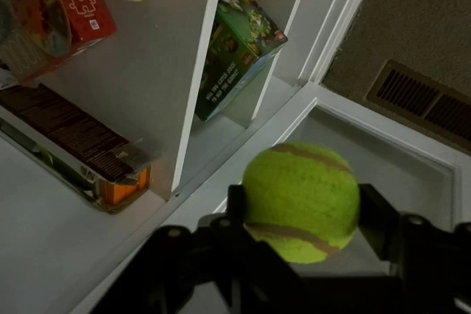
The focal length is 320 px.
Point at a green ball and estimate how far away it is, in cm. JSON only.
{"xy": [299, 198], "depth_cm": 14.1}
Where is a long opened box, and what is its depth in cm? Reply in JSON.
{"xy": [62, 130], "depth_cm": 48.2}
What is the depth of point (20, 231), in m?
0.45
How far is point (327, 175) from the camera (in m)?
0.15
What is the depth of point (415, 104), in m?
0.93
